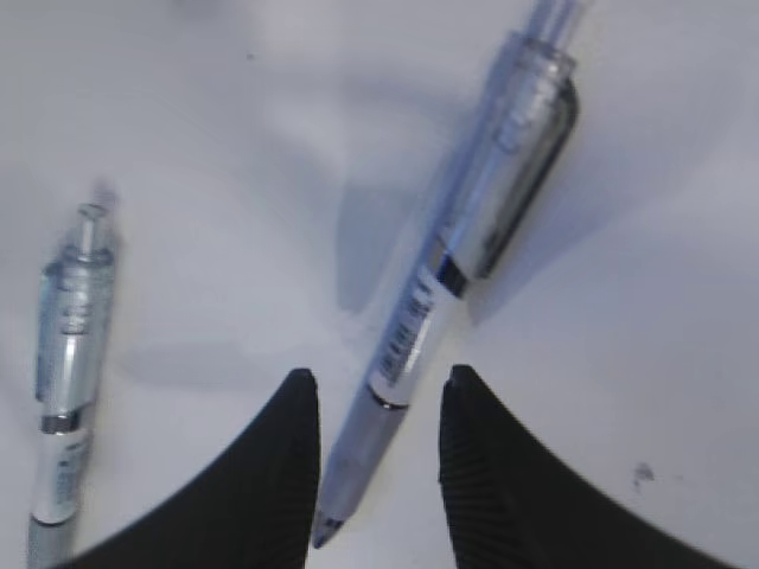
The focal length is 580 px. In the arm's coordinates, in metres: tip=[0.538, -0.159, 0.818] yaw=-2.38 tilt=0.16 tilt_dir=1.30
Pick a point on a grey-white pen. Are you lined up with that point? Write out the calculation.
Grey-white pen: at (409, 344)
Spot straight below the gripper: (383, 345)
Error right in the picture ≈ 0.006 m
Error up in the picture ≈ 0.002 m
Picture right, in the arm's axes = (cos(yaw), sin(yaw)) = (cos(-2.38), sin(-2.38)) = (-0.724, -0.690)
Picture up, in the arm's axes = (-sin(yaw), cos(yaw)) = (0.690, -0.724)
Move = error right × picture right + error up × picture up = 0.006 × (-0.724, -0.690) + 0.002 × (0.690, -0.724) = (-0.003, -0.006) m
New position = tip + move = (0.538, -0.159) + (-0.003, -0.006) = (0.535, -0.165) m
Distance to move = √((-0.003)² + (-0.006)²) = 0.007 m
Lined up (within 0.02 m)? 0.007 < 0.02, so yes
